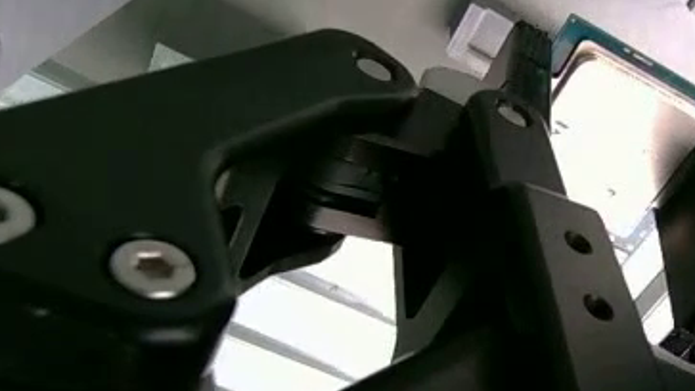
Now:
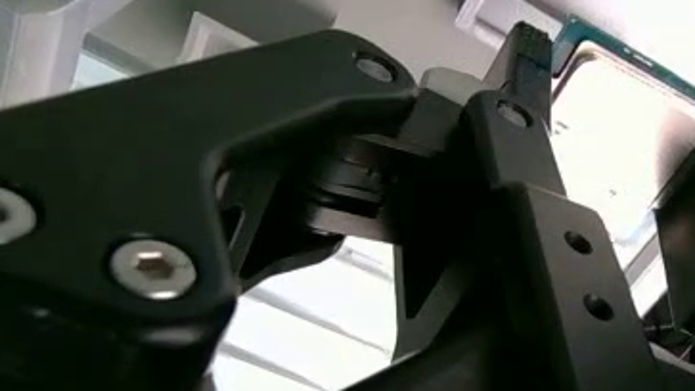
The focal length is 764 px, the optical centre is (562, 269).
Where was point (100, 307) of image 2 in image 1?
on the gripper
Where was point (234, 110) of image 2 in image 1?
on the gripper
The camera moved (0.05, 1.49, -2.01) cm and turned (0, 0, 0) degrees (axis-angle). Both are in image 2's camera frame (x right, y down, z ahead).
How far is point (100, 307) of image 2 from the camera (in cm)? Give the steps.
Same point in image 1: it moves with the camera, so can't triangulate
Depth by eye: about 6.0 cm
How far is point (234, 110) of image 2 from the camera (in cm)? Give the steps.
Same point in image 1: it moves with the camera, so can't triangulate
Depth by eye: about 8.7 cm
